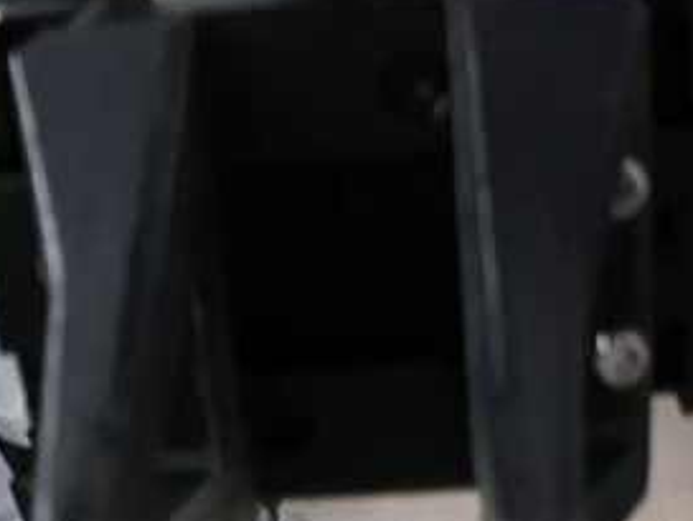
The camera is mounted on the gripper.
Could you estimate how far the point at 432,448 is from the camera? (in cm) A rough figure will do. The depth is 17 centimeters.
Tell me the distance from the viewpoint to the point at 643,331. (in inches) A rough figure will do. About 6 inches.
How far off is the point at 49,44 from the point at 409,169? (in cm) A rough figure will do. Best guess: 5 centimeters.
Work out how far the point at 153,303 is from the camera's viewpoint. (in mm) About 115 millimeters.
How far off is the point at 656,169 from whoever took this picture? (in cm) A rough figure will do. It's about 16 centimeters away.
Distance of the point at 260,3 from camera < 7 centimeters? no
